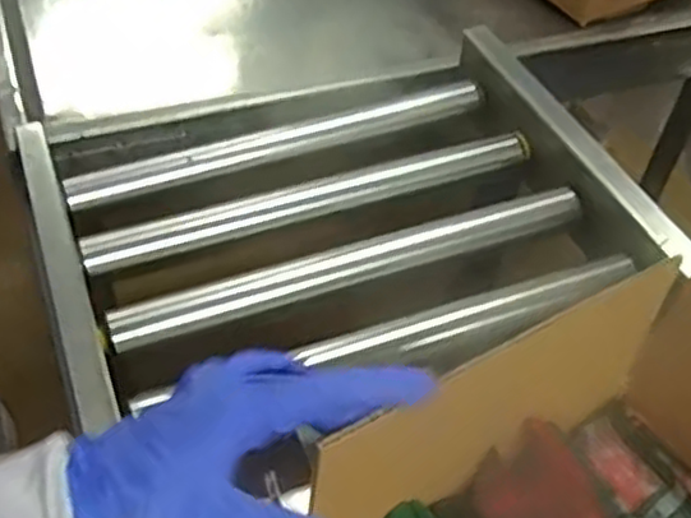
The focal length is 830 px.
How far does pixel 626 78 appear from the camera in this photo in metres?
1.236

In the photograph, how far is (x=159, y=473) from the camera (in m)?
0.347

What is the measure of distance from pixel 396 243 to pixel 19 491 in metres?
0.525

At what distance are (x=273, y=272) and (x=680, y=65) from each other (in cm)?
77.9

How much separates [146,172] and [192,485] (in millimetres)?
601

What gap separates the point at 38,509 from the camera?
1.137 feet

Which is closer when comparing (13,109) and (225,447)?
(225,447)

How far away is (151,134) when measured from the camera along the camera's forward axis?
97.6cm

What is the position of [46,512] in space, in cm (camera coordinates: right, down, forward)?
(-12.5, 10.6, 34.5)

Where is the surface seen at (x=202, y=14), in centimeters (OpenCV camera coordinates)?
(-22.7, -38.8, 130.2)

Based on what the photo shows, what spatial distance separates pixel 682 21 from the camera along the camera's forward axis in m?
1.211

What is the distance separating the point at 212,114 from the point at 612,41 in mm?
565

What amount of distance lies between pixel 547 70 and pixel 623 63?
0.401 feet

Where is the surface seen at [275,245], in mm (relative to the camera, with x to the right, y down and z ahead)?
(-74, -14, 869)

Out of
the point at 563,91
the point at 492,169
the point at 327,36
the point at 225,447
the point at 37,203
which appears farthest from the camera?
the point at 327,36

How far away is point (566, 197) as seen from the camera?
0.865 m

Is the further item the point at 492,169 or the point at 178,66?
the point at 178,66

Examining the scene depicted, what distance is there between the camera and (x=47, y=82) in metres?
1.162

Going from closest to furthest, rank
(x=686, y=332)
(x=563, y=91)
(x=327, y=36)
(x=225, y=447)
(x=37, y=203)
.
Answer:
1. (x=225, y=447)
2. (x=686, y=332)
3. (x=37, y=203)
4. (x=563, y=91)
5. (x=327, y=36)

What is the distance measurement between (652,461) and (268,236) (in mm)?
455

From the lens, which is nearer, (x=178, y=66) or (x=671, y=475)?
(x=671, y=475)

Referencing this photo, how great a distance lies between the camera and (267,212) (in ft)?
2.809

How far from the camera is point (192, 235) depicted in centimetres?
83.7
